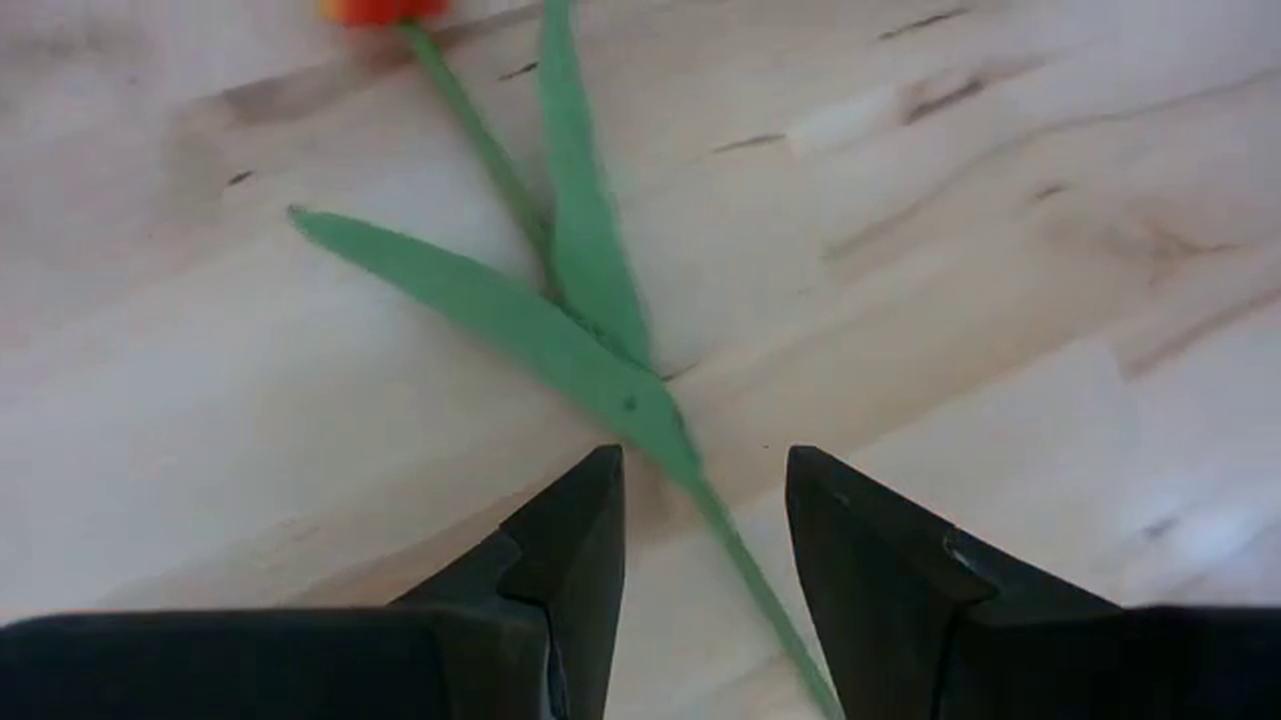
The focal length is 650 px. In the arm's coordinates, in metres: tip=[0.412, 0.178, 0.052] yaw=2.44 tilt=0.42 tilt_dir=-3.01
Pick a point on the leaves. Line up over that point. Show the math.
Leaves: at (581, 281)
Where the gripper would land: (634, 439)
Gap right in the picture ~ -0.013 m
Gap up in the picture ~ 0.036 m
Picture right, in the arm's axes = (cos(yaw), sin(yaw)) = (cos(2.44), sin(2.44)) = (-0.764, 0.645)
Picture up, in the arm's axes = (-sin(yaw), cos(yaw)) = (-0.645, -0.764)
Move = gap right * picture right + gap up * picture up = -0.013 * (-0.764, 0.645) + 0.036 * (-0.645, -0.764) = (-0.013, -0.036) m
New position = tip + move = (0.412, 0.178) + (-0.013, -0.036) = (0.399, 0.142) m
Length of the move = sqrt((-0.013)**2 + (-0.036)**2) = 0.038 m
Already lined up (within 0.02 m)? 0.038 >= 0.02, so no
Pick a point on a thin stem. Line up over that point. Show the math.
Thin stem: at (689, 471)
Where the gripper would land: (634, 439)
Gap right in the picture ~ 0.016 m
Gap up in the picture ~ -0.010 m
Picture right, in the arm's axes = (cos(yaw), sin(yaw)) = (cos(2.44), sin(2.44)) = (-0.764, 0.645)
Picture up, in the arm's axes = (-sin(yaw), cos(yaw)) = (-0.645, -0.764)
Move = gap right * picture right + gap up * picture up = 0.016 * (-0.764, 0.645) + (-0.010) * (-0.645, -0.764) = (-0.006, 0.018) m
New position = tip + move = (0.412, 0.178) + (-0.006, 0.018) = (0.406, 0.196) m
Length of the move = sqrt((-0.006)**2 + 0.018**2) = 0.019 m
Already lined up (within 0.02 m)? 0.019 < 0.02, so yes
